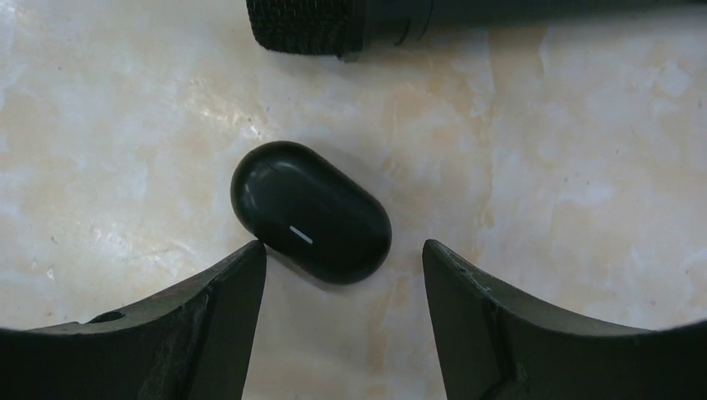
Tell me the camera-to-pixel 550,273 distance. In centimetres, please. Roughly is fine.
17 cm

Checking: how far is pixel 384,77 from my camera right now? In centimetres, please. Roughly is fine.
15 cm

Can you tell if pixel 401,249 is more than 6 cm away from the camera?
yes

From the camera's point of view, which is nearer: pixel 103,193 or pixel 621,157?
pixel 103,193

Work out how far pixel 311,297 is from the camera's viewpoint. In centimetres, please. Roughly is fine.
16 cm

